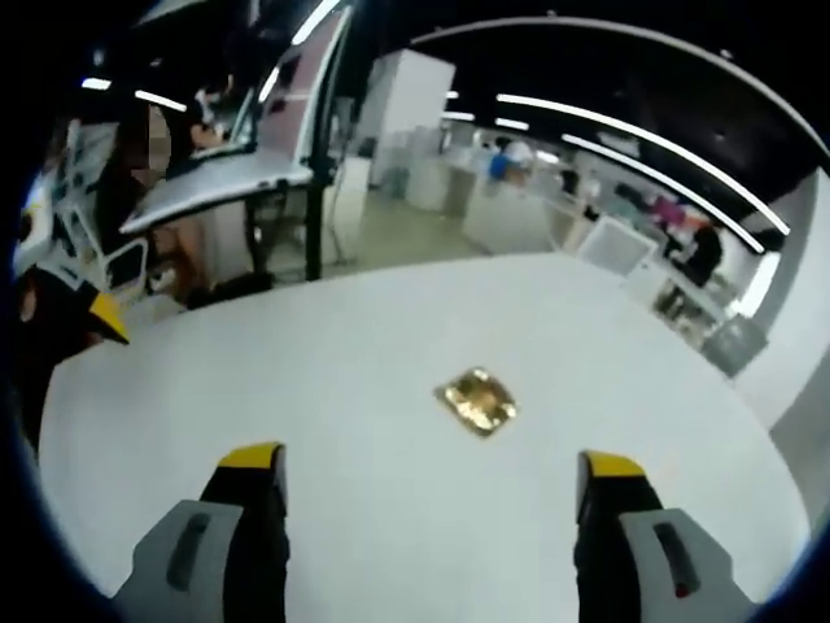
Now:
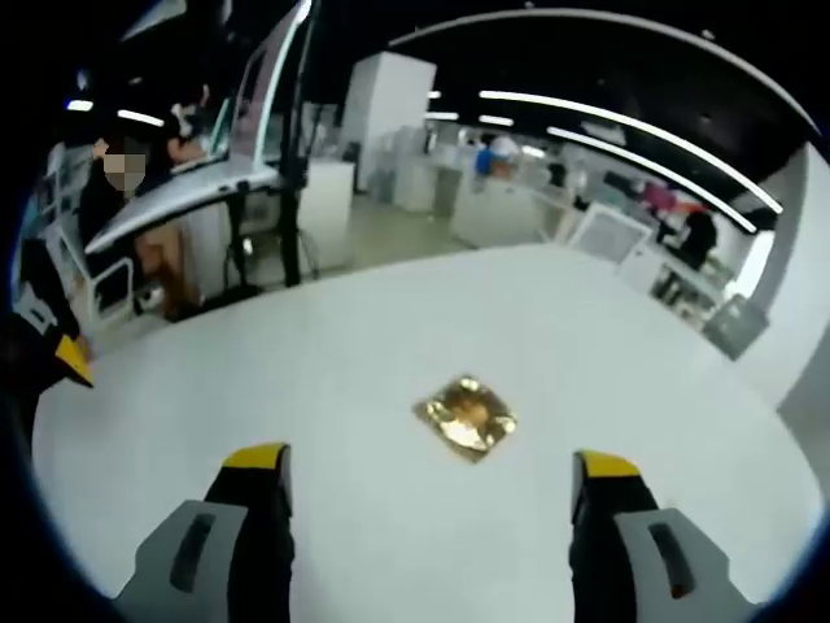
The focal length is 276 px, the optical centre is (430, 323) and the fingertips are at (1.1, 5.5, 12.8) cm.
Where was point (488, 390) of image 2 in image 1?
[496, 380]
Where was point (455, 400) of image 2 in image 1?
[469, 387]
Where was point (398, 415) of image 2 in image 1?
[417, 399]
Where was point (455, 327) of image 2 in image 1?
[470, 326]
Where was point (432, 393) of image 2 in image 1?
[449, 380]
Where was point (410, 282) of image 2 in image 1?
[430, 282]
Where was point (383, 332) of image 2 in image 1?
[406, 326]
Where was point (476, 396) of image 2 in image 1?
[486, 385]
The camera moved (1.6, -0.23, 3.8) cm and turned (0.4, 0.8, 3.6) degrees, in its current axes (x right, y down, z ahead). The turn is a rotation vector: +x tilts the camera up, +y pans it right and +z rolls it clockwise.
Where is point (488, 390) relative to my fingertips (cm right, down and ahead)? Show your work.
Same point in image 1: (496, 380)
Lens distortion: small
With the camera's turn undone = (496, 380) rotated by (-0.4, -0.8, -3.6) degrees = (496, 378)
Disparity in y = 378 - 390 = -12 px
Pixels from centre = 378 - 323 = 55 px
Depth = (focal length * move down - pixels from centre * move ahead) / disparity = (276 * (-0.23) - 55 * 3.8) / (-12) = (-63.48 - 209) / (-12) = -272.48 / (-12) = 22.7 cm
Right of the camera ~ 4.9 cm
Down from the camera ~ 5.6 cm
Offset = (right, down, depth) - fingertips = (4.9, 5.6, 22.7) - (1.1, 5.5, 12.8) = (3.8, 0.1, 9.9) cm
If I closed now, would that point be between the fingertips? no
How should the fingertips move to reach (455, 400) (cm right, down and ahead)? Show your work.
Same point in image 1: (469, 387)
Lens distortion: small
With the camera's turn undone = (469, 387) rotated by (-0.4, -0.8, -3.6) degrees = (469, 386)
Disparity in x = 469 - 455 = 14 px
Pixels from centre = 469 - 430 = 39 px
Depth = (focal length * move right - pixels from centre * move ahead) / disparity = (276 * 1.6 - 39 * 3.8) / 14 = (441.6 - 148.2) / 14 = 293.4 / 14 = 21.0 cm
Right of the camera ~ 2.0 cm
Down from the camera ~ 6.0 cm
Offset = (right, down, depth) - fingertips = (2.0, 6.0, 21.0) - (1.1, 5.5, 12.8) = (0.9, 0.5, 8.2) cm
If I closed now, would that point be between the fingertips? no
